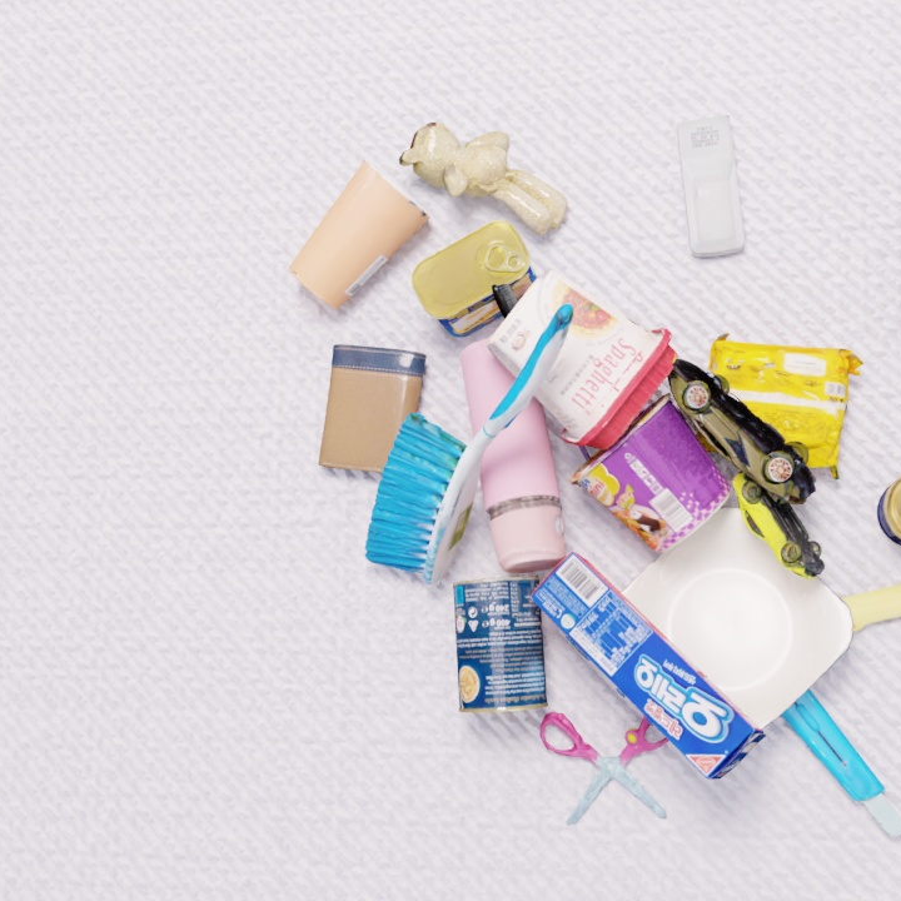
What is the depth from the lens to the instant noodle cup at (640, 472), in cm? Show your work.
Edge pixels: (572, 483), (669, 395)
Actual size parallel to the image plane ≈ 11.0 cm
Size in pixels = √((669 - 572)² + (483 - 395)²) = 131 px
Focal length ≈ 1150 px
Distance from the camera = focal length × actual size / size in pixels = 1150 × 11.0 / 131 = 96.6 cm
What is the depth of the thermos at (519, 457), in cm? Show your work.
Edge pixels: (486, 342), (525, 574)
Actual size parallel to the image plane ≈ 20.4 cm
Size in pixels = √((525 - 486)² + (574 - 342)²) = 235 px
Distance from the camera = focal length × actual size / size in pixels = 1150 × 20.4 / 235 = 99.8 cm
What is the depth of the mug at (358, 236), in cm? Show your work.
Edge pixels: (398, 189), (308, 291)
Actual size parallel to the image plane ≈ 12.4 cm
Size in pixels = √((398 - 308)² + (291 - 189)²) = 136 px
Distance from the camera = focal length × actual size / size in pixels = 1150 × 12.4 / 136 = 104.9 cm
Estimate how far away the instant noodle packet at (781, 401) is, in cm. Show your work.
Edge pixels: (707, 367), (848, 398)
Actual size parallel to the image plane ≈ 12.4 cm
Size in pixels = √((848 - 707)² + (398 - 367)²) = 144 px
Distance from the camera = focal length × actual size / size in pixels = 1150 × 12.4 / 144 = 99.0 cm
